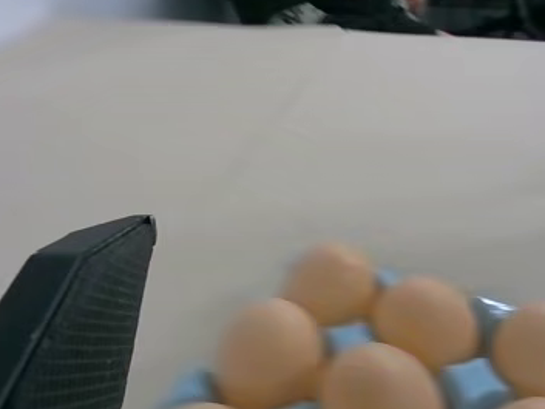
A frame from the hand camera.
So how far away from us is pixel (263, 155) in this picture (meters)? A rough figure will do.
Around 0.45 meters.
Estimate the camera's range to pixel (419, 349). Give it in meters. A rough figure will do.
Around 0.23 meters.
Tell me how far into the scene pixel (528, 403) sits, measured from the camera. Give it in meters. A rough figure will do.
Around 0.19 meters.
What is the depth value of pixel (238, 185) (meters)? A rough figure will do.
Around 0.42 meters.
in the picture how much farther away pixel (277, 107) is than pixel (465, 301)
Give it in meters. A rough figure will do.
Around 0.29 meters.
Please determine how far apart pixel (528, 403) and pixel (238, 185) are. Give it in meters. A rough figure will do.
Around 0.26 meters.
